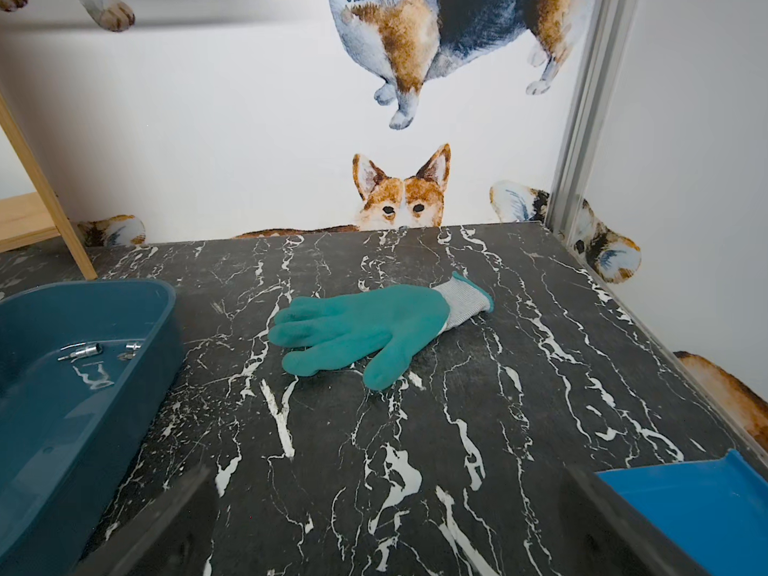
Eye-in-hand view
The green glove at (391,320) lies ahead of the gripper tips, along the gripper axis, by 24 centimeters.
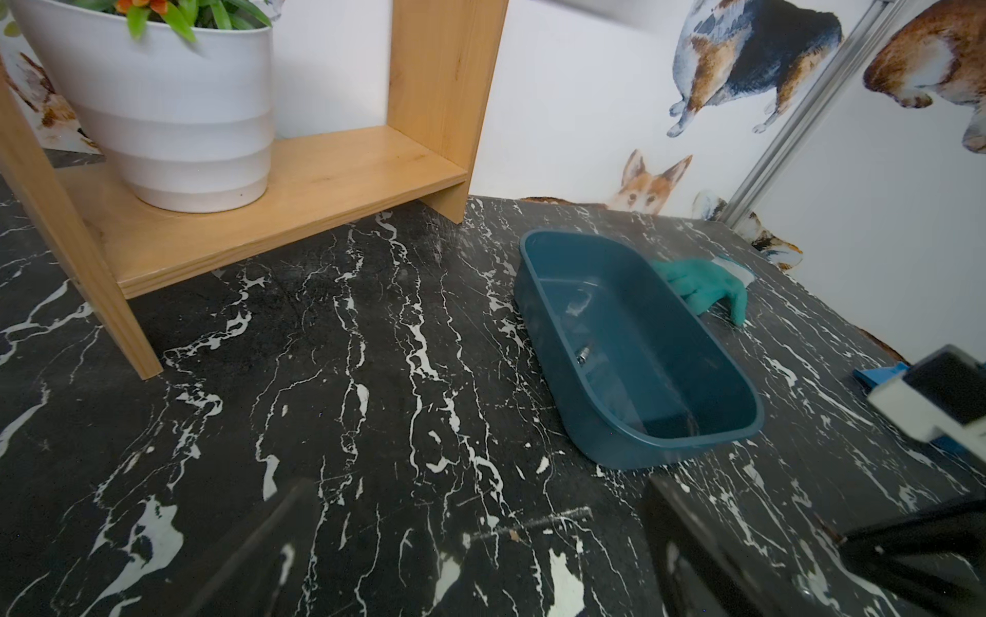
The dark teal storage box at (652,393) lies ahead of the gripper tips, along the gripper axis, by 20 centimeters.
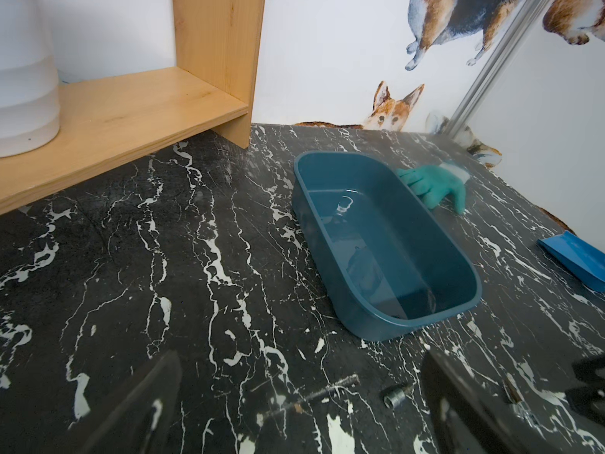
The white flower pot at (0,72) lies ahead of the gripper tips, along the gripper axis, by 14 centimeters.
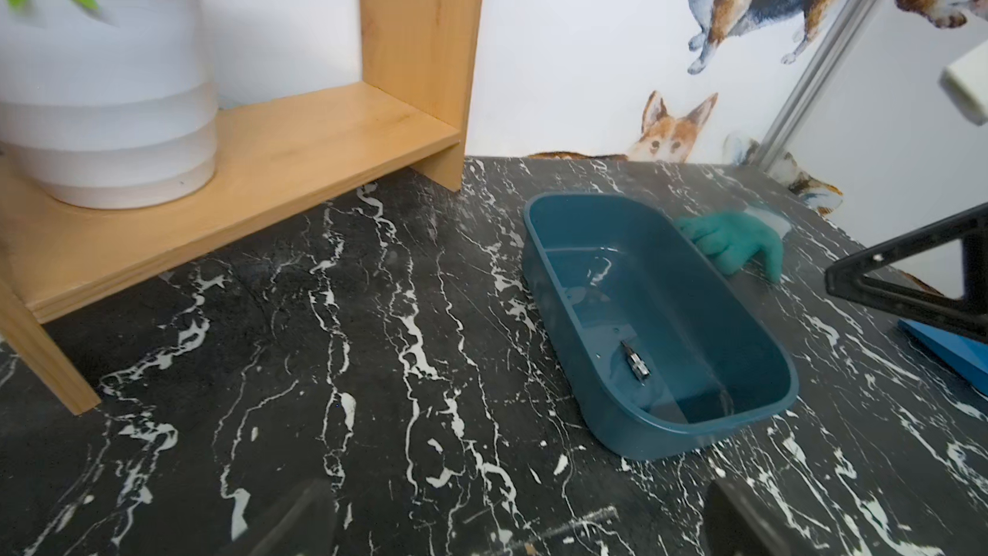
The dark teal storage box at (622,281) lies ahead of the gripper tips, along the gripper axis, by 31 centimeters.
